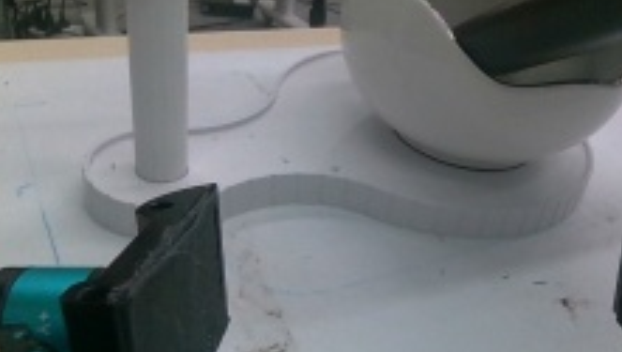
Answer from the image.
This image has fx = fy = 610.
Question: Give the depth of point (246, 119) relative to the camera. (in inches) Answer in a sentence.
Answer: From the viewpoint of this photo, point (246, 119) is 11.7 inches away.

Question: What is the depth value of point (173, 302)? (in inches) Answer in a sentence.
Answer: The camera sees point (173, 302) at a depth of 3.2 inches.

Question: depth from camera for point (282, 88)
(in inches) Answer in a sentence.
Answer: The depth of point (282, 88) is 13.2 inches.

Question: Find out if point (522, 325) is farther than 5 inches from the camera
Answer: Yes.

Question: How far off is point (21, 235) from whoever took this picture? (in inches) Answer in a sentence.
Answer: Judging by eye, point (21, 235) is 9.1 inches from the camera.

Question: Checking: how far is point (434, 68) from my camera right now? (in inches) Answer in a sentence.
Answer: Looking through the camera, point (434, 68) is about 9.3 inches away.

